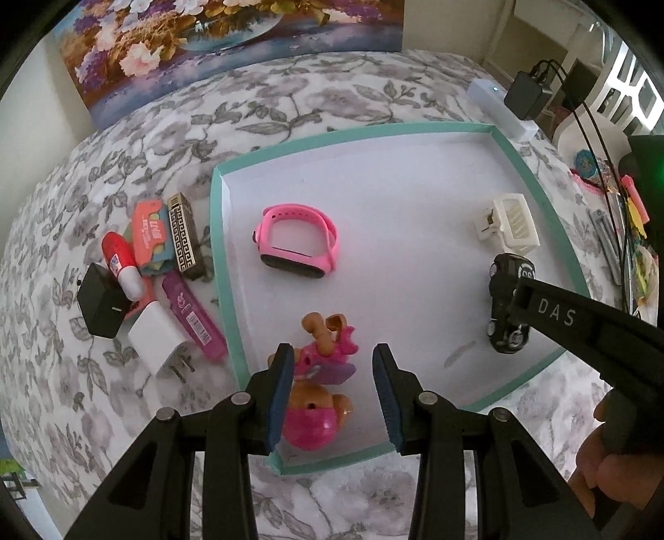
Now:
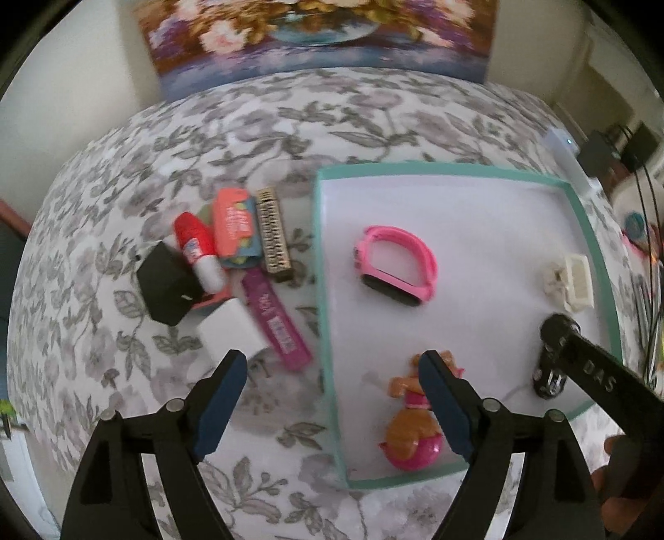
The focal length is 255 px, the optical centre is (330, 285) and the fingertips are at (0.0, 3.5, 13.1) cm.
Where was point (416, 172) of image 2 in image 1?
[315, 146]
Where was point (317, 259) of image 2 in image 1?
[215, 251]
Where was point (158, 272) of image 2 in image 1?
[91, 292]
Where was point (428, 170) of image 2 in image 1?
[329, 141]
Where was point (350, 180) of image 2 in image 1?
[248, 168]
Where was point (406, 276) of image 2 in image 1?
[308, 249]
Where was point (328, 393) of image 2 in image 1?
[237, 379]
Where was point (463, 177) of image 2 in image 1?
[368, 140]
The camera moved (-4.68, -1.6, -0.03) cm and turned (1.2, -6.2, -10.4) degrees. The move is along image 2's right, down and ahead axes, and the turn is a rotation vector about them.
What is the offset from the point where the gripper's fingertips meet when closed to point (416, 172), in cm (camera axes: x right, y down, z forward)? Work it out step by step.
Same point in image 1: (315, 146)
Lens distortion: too large to triangulate
Depth by eye: about 19.5 cm
Right of the camera: about 7.3 cm
Down from the camera: about -9.7 cm
Offset = (right, down, depth) - fingertips = (7.3, -9.7, 19.5) - (0.0, 3.5, 13.1) = (7.3, -13.2, 6.4) cm
Between the fingers? no
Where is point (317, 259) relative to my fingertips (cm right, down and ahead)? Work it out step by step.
Same point in image 1: (215, 251)
Lens distortion: too large to triangulate
Depth by eye: about 16.6 cm
Right of the camera = (x - centre x) * depth / focal length = (317 - 330) * 16.6 / 255 = -0.8 cm
Down from the camera = (y - centre y) * depth / focal length = (259 - 285) * 16.6 / 255 = -1.7 cm
Offset = (right, down, depth) - fingertips = (-0.8, -1.7, 16.6) - (0.0, 3.5, 13.1) = (-0.8, -5.2, 3.5) cm
Between the fingers? no
